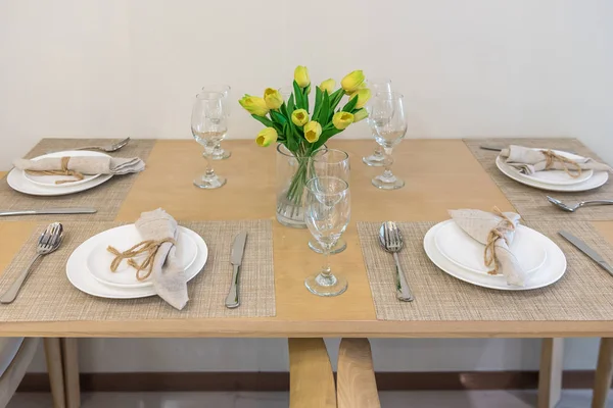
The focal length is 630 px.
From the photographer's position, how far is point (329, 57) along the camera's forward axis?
5.37ft

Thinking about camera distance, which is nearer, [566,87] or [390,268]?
[390,268]

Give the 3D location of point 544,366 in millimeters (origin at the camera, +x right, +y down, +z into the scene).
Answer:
(695, 477, 1839)

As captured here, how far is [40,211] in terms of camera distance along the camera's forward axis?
130 cm

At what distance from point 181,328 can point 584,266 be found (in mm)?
717

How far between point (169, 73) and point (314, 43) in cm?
39

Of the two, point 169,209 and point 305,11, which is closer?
point 169,209

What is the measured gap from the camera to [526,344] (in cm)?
197

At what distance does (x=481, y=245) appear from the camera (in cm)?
117

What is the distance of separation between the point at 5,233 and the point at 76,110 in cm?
56

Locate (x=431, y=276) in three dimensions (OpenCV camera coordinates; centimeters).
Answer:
(22, 13, 111)

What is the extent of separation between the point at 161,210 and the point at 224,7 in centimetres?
63

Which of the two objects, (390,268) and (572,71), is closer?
(390,268)

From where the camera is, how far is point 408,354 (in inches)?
77.7

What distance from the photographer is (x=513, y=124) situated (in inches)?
68.3

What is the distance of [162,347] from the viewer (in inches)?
76.5

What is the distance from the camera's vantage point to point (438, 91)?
5.55 ft

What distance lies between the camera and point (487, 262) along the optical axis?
110cm

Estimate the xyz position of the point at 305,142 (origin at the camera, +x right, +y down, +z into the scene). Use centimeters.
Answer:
(0, -12, 123)

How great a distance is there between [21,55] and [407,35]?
1.00m

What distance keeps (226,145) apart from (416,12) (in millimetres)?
597
